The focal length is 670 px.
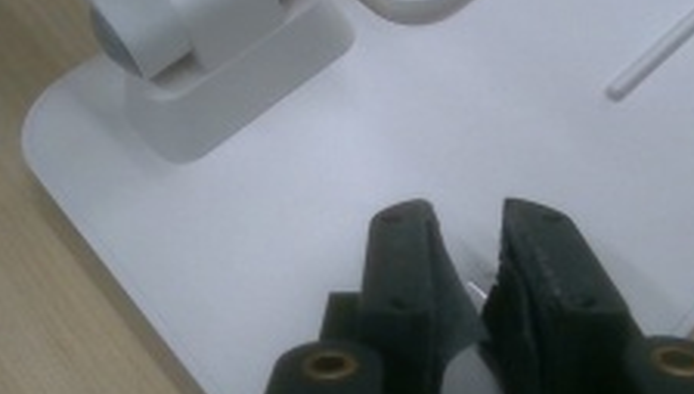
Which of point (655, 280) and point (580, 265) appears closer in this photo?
point (580, 265)

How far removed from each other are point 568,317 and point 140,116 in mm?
89

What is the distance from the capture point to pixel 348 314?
8.1cm

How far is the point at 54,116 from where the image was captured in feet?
0.459

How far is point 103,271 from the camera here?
139mm

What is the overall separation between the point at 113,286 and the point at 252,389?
0.147ft

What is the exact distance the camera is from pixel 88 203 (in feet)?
0.422

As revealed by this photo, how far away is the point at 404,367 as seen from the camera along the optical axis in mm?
72

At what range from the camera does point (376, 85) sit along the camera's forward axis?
0.440ft

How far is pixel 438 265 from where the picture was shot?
8.8cm

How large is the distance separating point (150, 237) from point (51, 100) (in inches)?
1.60

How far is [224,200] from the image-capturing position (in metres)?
0.125

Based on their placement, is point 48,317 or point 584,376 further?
point 48,317

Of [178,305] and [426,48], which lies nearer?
[178,305]

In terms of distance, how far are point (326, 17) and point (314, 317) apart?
58 mm

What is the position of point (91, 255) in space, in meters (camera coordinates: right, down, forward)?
(-0.052, 0.012, 0.142)

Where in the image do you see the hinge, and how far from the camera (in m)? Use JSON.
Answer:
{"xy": [215, 10], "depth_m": 0.116}

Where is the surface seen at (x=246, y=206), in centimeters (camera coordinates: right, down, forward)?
(-1.8, 0.2, 12.4)
